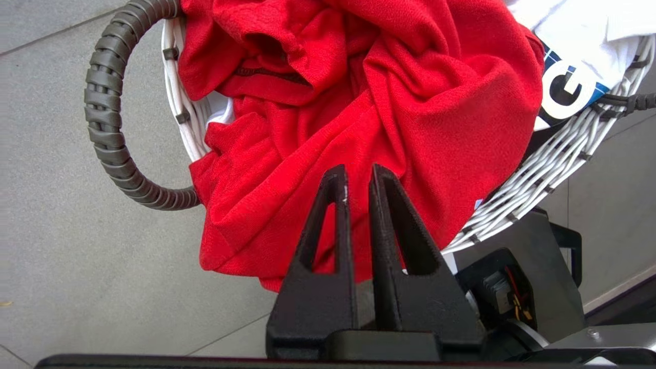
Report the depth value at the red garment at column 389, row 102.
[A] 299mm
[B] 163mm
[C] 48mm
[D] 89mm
B
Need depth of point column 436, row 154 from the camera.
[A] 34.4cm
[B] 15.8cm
B
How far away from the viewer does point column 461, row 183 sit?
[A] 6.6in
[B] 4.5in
A
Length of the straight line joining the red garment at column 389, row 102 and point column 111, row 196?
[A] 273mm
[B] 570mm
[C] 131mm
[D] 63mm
B
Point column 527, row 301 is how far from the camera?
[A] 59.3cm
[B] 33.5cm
A
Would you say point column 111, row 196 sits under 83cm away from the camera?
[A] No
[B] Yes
B
